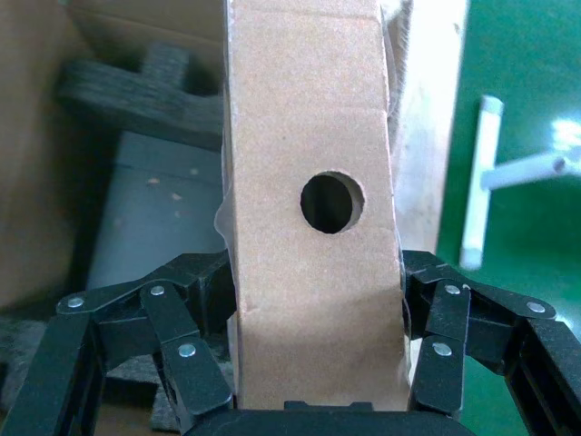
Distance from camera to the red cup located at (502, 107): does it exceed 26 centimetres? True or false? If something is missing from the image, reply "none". none
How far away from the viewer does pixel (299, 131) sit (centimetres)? 12 centimetres
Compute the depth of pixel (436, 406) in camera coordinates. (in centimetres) 7 centimetres
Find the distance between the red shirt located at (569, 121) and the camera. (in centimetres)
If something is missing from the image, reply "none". none
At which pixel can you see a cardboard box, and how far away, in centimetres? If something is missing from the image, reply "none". (311, 273), 12 centimetres
